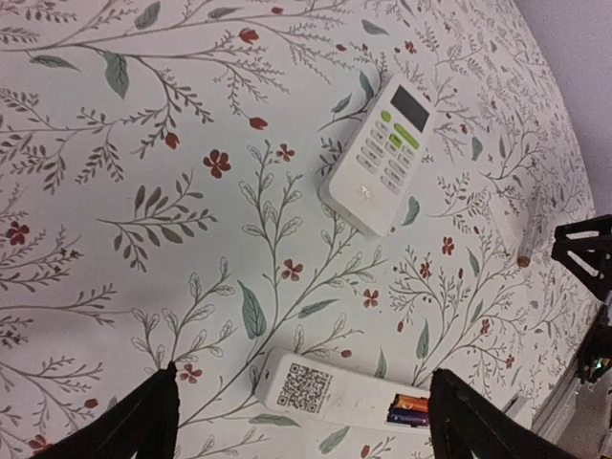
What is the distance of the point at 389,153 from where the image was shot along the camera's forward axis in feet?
0.740

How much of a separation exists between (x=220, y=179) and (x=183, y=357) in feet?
0.346

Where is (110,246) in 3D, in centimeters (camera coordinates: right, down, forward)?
(-10.5, 1.1, 15.7)

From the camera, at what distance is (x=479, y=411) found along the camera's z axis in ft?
0.211

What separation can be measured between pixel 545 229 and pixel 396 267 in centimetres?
28.5

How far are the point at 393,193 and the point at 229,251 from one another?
0.386ft

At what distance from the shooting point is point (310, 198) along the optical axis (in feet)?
0.695

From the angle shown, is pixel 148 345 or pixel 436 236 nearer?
pixel 148 345

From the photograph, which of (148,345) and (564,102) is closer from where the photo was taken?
(148,345)

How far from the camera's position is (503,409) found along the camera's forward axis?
0.276m

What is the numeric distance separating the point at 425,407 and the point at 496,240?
0.186m

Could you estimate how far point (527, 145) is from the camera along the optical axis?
36.6 cm

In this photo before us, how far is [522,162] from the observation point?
1.148 feet

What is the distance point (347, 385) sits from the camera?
184 millimetres

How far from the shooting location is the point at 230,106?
0.198 metres

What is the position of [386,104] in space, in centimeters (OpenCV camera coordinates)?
(6.4, -9.2, 23.4)

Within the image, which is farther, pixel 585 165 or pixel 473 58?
pixel 585 165

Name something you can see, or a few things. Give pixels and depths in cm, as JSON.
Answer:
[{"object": "batteries", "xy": [410, 409], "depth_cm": 19.9}, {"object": "QR-code sticker", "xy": [304, 387], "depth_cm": 17.3}, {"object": "face-down remote", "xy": [359, 387], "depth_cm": 18.7}]
